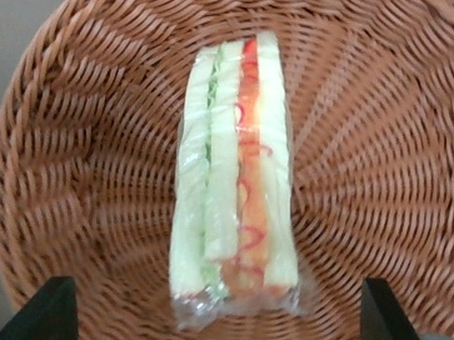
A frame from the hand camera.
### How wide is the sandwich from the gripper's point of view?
Approx. 51mm.

